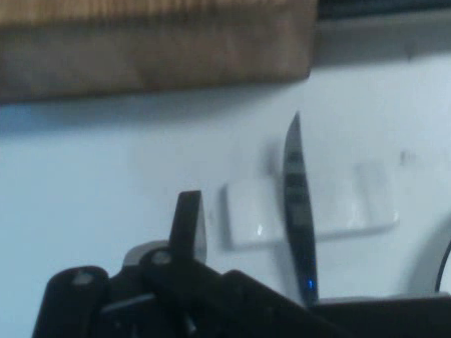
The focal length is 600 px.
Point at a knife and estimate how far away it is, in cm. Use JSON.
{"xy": [297, 209], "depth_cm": 36.5}
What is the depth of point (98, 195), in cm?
40.3
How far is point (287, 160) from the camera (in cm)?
37.2
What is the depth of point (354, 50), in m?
0.418
